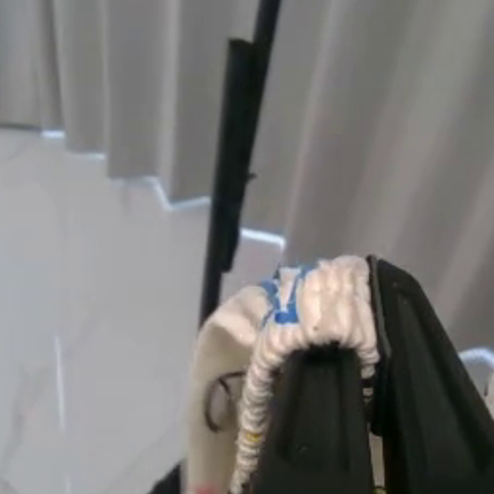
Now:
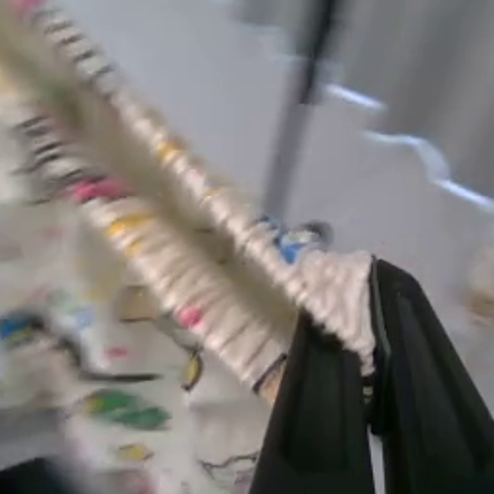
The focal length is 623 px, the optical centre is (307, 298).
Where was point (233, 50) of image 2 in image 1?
[101, 214]
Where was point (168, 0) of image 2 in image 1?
[16, 173]
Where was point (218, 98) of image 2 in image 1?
[94, 271]
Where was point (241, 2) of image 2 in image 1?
[100, 162]
